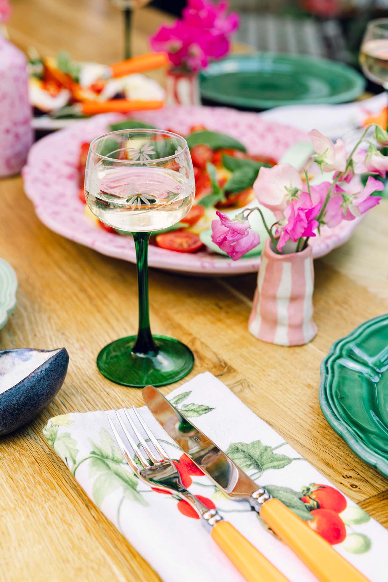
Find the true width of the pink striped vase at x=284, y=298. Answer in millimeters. ~46 mm
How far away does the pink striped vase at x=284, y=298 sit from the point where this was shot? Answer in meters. ~0.723 m
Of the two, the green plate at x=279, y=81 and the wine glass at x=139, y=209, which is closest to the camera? the wine glass
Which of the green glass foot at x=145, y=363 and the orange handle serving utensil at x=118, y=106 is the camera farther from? the orange handle serving utensil
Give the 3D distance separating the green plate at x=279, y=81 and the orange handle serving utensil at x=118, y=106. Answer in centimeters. ~32.2 cm
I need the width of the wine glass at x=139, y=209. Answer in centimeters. ~6.1 cm
